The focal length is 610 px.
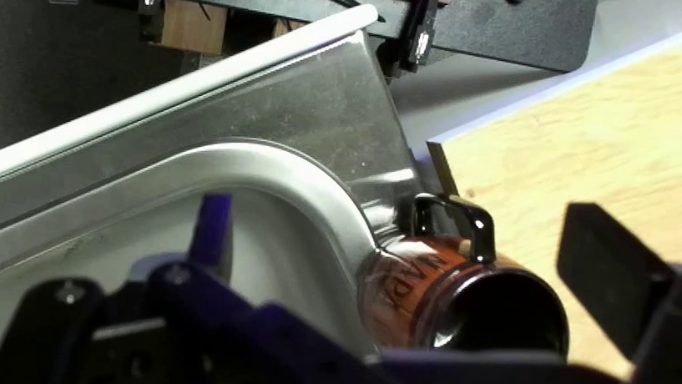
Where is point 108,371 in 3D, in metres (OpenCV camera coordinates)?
(-0.041, 0.032, 0.106)

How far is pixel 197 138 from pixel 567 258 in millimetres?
296

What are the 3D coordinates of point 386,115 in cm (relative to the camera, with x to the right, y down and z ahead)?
(3.3, -5.6, 45.2)

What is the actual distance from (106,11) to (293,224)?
94.3cm

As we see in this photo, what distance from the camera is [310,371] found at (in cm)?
8.6

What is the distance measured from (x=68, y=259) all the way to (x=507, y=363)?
489 mm

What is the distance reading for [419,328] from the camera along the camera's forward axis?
341 mm

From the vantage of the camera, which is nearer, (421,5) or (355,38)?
(355,38)

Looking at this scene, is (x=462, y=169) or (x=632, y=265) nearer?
(x=632, y=265)

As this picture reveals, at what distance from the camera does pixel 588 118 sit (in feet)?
1.528

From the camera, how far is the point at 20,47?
1184 millimetres

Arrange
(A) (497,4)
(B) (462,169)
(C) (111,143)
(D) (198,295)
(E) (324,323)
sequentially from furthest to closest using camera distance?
(A) (497,4), (E) (324,323), (B) (462,169), (C) (111,143), (D) (198,295)

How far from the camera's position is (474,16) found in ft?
2.005

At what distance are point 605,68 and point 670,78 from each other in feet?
0.172

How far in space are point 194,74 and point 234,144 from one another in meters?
0.084

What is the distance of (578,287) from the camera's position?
161 millimetres

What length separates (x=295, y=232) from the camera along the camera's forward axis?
1.653ft

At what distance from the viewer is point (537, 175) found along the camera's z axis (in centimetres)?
46.3

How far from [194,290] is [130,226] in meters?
0.449

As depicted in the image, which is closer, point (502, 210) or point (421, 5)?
point (502, 210)

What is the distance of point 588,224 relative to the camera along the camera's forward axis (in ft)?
0.514

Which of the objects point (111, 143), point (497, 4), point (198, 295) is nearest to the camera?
point (198, 295)

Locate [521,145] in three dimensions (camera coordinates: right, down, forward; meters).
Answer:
(0.127, -0.034, 0.456)
